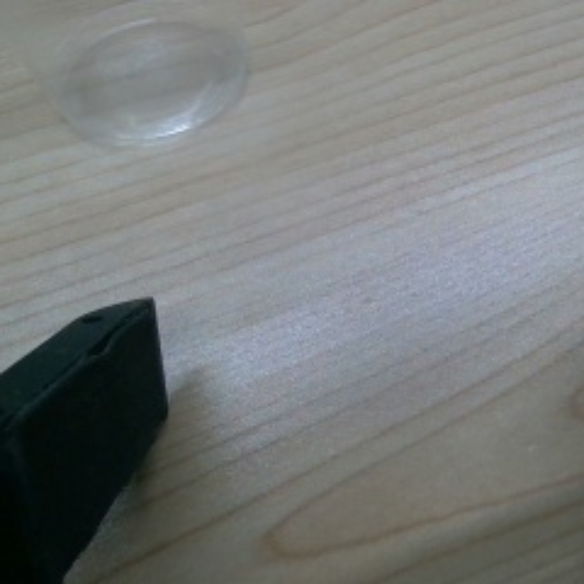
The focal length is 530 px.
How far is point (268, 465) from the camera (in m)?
0.095
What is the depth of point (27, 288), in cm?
11.0
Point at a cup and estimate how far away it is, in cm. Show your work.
Position in the image: (135, 62)
Edges: (35, 73), (244, 73)
Apparent size = 244 - 35 = 209 px
True size ~ 5.4 cm
Distance = focal length * true size / apparent size = 530 * 5.4 / 209 = 13.7 cm
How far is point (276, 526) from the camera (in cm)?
9.0
